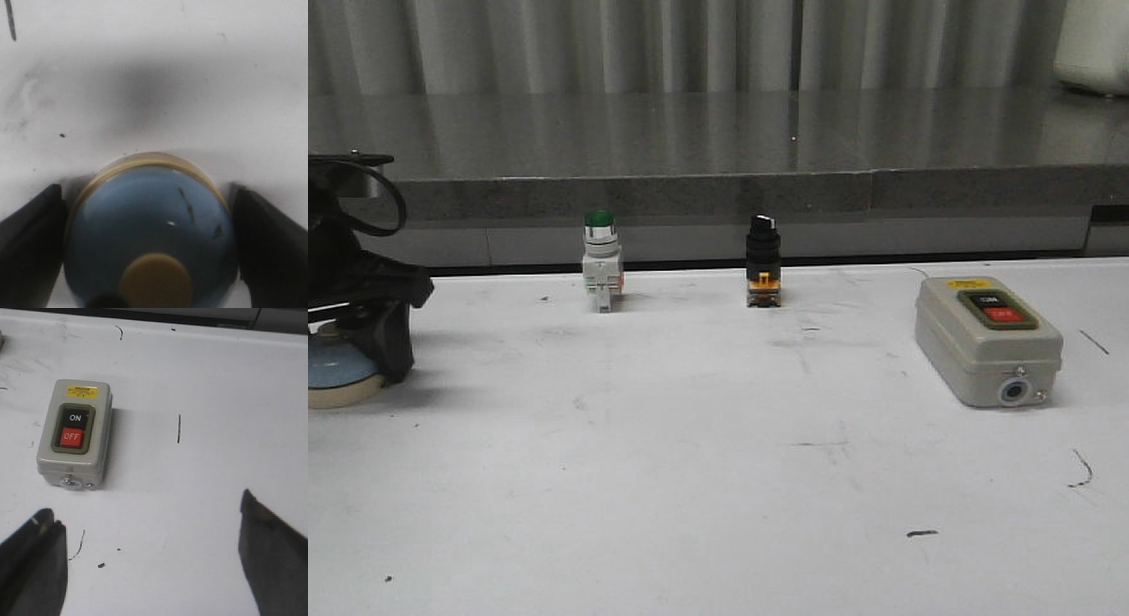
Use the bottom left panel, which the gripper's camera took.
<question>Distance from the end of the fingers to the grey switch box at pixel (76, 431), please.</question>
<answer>21.9 centimeters.</answer>
